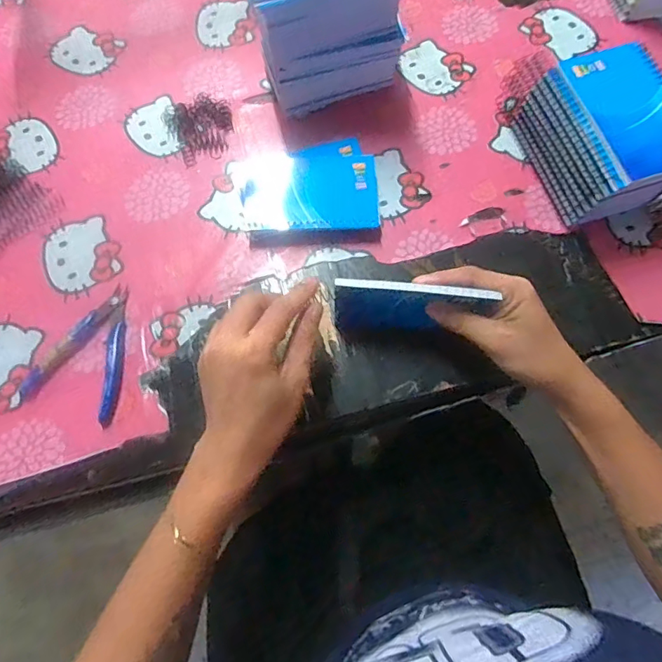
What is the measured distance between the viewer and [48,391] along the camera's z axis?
0.46m

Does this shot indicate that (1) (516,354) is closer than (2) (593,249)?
Yes

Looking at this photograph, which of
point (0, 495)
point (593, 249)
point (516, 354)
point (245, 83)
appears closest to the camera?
point (516, 354)

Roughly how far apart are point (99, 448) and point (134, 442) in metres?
0.03

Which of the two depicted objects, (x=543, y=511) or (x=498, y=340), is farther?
(x=543, y=511)

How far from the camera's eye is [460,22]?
0.57 meters

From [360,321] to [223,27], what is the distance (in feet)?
1.37

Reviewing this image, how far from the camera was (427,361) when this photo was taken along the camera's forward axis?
0.46 metres

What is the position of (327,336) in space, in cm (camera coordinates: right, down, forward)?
(-0.4, 0.0, 47.5)

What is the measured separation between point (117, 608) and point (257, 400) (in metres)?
0.17

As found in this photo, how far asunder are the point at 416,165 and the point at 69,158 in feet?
1.27

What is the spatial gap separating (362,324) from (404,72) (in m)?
0.31

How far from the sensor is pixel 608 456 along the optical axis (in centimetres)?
41.0

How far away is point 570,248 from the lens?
0.49m

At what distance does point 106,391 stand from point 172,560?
6.57 inches

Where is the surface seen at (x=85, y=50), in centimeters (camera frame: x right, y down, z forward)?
(-30.9, -35.4, 56.8)

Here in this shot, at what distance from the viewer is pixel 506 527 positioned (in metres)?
0.59

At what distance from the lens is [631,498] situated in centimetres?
40.9

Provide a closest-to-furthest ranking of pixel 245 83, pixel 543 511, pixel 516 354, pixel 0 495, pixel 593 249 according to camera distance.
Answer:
pixel 516 354, pixel 0 495, pixel 593 249, pixel 245 83, pixel 543 511

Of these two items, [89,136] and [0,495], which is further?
[89,136]

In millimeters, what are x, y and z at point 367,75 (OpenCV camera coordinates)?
(39, -280, 503)

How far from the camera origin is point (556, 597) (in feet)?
1.89

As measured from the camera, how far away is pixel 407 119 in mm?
530
